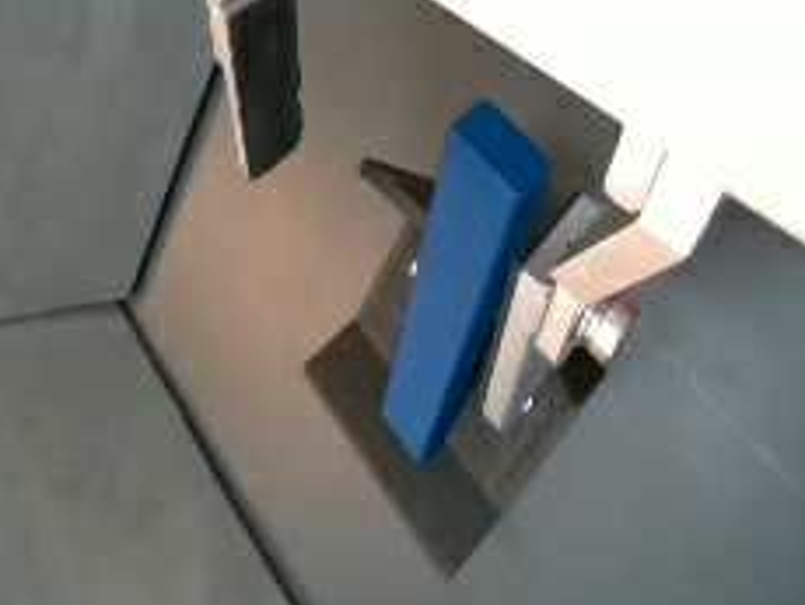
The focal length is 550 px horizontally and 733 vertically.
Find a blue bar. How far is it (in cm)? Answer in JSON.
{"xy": [491, 180], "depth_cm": 17.7}
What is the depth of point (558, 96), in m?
0.266
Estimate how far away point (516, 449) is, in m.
0.283
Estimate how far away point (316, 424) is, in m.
0.361
